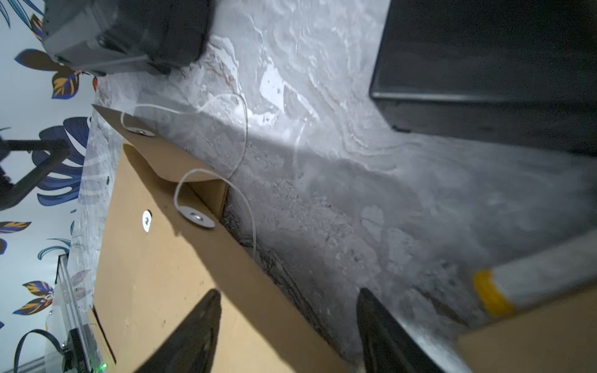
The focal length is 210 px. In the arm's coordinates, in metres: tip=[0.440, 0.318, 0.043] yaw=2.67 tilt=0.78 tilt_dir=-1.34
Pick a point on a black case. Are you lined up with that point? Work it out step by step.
Black case: pixel (102, 36)
Spot straight below the gripper: (321, 280)
Error right in the picture ≈ -0.168 m
Error up in the picture ≈ 0.173 m
Picture right, in the arm's axes = (cos(yaw), sin(yaw)) = (cos(2.67), sin(2.67)) = (-0.891, 0.454)
Picture up, in the arm's axes = (-sin(yaw), cos(yaw)) = (-0.454, -0.891)
Move = error right * picture right + error up * picture up = -0.168 * (-0.891, 0.454) + 0.173 * (-0.454, -0.891) = (0.071, -0.230) m
Target = tip + move = (0.440, 0.318) + (0.071, -0.230) = (0.511, 0.088) m
Length of the move = sqrt(0.071^2 + (-0.230)^2) = 0.241 m
Lined up (within 0.02 m)? 0.241 >= 0.02, so no
